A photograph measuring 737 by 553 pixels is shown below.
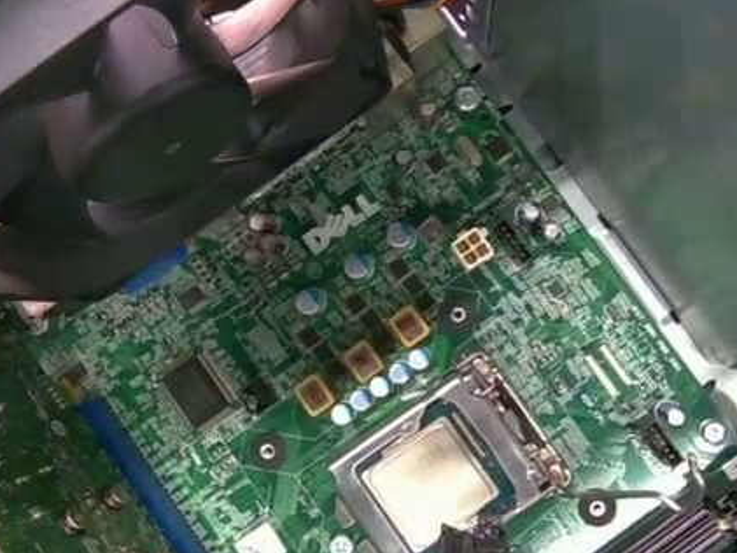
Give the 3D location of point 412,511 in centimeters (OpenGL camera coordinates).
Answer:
(1.4, -7.3, -21.6)

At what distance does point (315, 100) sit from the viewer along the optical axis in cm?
16.5

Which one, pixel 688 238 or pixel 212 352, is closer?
pixel 688 238

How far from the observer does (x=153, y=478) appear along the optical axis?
22.7 centimetres

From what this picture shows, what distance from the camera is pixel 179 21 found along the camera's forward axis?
112mm

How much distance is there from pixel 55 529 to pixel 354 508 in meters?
0.084

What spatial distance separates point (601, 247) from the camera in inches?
8.74

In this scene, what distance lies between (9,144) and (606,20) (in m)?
0.112

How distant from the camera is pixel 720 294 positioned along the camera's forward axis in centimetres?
17.4

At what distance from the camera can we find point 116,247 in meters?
0.169

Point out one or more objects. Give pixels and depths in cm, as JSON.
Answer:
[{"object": "cpu", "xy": [429, 478], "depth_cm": 21.5}, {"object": "motherboard", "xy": [569, 317], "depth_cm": 21.8}, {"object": "socket", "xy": [520, 429], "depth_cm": 21.5}]

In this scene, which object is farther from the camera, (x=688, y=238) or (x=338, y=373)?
(x=338, y=373)

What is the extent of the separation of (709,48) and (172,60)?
89 millimetres

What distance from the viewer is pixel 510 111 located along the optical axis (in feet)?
0.758

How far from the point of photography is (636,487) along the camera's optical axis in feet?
0.699

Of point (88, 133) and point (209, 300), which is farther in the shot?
point (209, 300)

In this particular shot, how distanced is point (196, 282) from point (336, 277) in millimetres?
46

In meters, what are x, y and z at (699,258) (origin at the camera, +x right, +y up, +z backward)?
(0.086, 0.005, -0.172)
